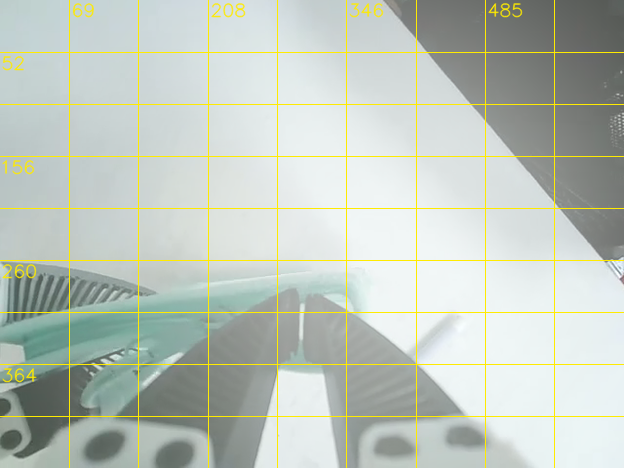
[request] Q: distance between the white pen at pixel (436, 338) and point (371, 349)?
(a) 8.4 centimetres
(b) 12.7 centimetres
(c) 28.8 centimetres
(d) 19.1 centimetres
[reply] c
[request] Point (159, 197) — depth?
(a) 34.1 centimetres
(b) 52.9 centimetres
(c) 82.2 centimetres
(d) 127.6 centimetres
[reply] a
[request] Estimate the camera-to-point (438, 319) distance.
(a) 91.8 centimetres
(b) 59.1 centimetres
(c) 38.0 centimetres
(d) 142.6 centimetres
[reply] c
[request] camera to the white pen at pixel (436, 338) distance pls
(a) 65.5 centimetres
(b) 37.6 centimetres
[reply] b
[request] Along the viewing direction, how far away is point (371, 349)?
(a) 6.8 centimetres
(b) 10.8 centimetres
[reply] b
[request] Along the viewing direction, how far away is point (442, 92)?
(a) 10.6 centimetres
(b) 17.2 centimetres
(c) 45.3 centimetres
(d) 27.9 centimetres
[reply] c
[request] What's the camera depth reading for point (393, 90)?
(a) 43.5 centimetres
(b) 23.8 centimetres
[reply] a
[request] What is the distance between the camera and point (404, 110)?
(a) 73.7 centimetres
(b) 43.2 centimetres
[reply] b
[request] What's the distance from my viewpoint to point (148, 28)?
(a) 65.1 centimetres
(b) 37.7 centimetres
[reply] b
